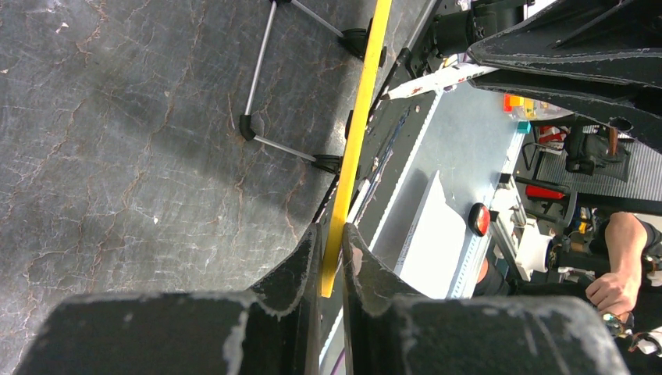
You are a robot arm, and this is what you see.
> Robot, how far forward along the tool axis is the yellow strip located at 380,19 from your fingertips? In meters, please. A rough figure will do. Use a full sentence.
Depth-wise, along the approach, the yellow strip located at 380,19 lies in front of the fingers by 0.07 meters.
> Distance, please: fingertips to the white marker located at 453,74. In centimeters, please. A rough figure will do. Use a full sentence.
The distance separating the white marker located at 453,74 from the fingertips is 11 centimeters.
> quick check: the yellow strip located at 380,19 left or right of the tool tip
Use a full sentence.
From the hand's current position, the yellow strip located at 380,19 is to the right.
